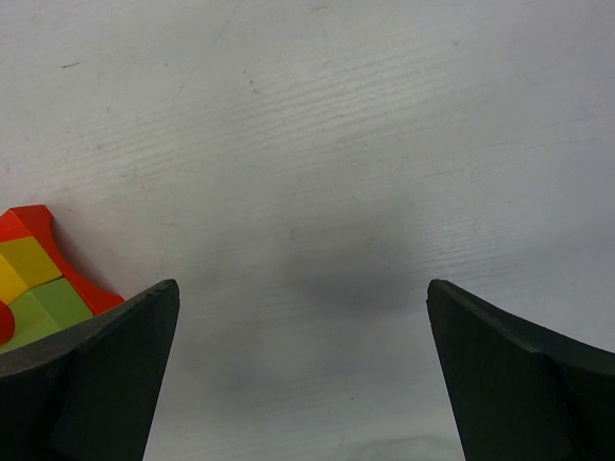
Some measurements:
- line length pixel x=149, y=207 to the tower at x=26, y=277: 6.4 centimeters
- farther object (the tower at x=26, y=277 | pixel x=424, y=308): Pixel x=424, y=308
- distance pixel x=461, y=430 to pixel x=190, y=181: 16.5 centimeters
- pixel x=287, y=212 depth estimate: 21.2 centimeters
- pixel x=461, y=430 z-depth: 12.0 centimeters
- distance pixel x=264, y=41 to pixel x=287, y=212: 8.4 centimeters
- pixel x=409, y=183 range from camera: 20.4 centimeters
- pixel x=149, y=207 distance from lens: 21.9 centimeters
